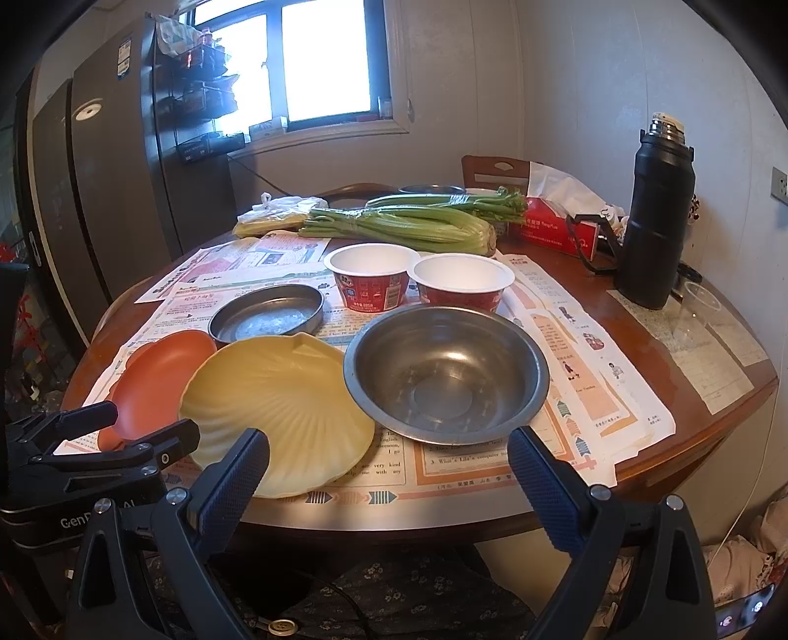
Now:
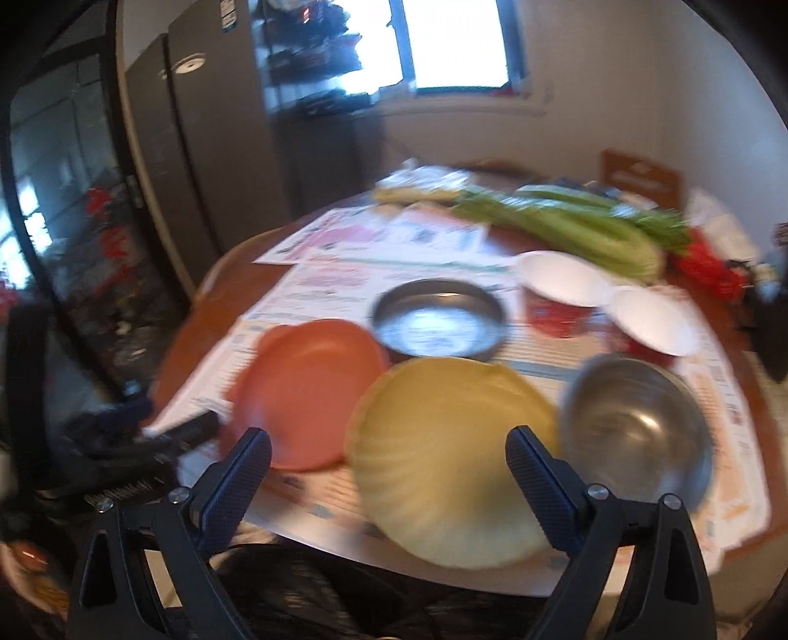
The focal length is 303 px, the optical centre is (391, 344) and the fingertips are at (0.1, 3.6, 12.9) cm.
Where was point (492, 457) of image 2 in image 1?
[303, 411]
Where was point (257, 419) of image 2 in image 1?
[126, 418]
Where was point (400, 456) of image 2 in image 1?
[222, 422]
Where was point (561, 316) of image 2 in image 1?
[369, 290]
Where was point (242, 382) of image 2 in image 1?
[115, 390]
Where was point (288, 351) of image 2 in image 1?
[150, 363]
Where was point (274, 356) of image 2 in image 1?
[139, 367]
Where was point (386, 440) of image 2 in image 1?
[210, 410]
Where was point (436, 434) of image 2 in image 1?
[252, 401]
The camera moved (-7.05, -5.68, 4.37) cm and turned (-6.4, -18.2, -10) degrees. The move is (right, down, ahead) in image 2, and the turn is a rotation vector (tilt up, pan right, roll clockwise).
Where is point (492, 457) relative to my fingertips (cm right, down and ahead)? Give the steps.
In image 1: (303, 411)
Lens distortion: too large to triangulate
Depth by eye ≈ 18.6 cm
Right of the camera ≈ 6.8 cm
Down from the camera ≈ 7.6 cm
From the fingertips = (right, down, depth) - fingertips = (6.8, 7.6, 18.6) - (0.1, 3.6, 12.9) = (6.7, 4.0, 5.7) cm
Is that point where the fingertips would close? no
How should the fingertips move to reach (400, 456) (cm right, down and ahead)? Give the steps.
In image 1: (222, 422)
Lens distortion: significant, but it mostly cancels in the depth
Corrected for the turn = (222, 422) rotated by (6.4, 18.2, 10) degrees = (327, 361)
Shift in y = 361 - 456 = -95 px
Pixels from centre = 361 - 344 = 17 px
Depth = (focal length · move down - pixels from centre · move ahead) / shift = (303 · (-5.68) - 17 · 4.37) / (-95) = (-1721.04 - 74.29) / (-95) = -1795.33 / (-95) = 18.9 cm
Right of the camera ≈ 0.6 cm
Down from the camera ≈ 7.3 cm
From the fingertips = (right, down, depth) - fingertips = (0.6, 7.3, 18.9) - (0.1, 3.6, 12.9) = (0.5, 3.7, 6.0) cm
Is that point where the fingertips would close? no
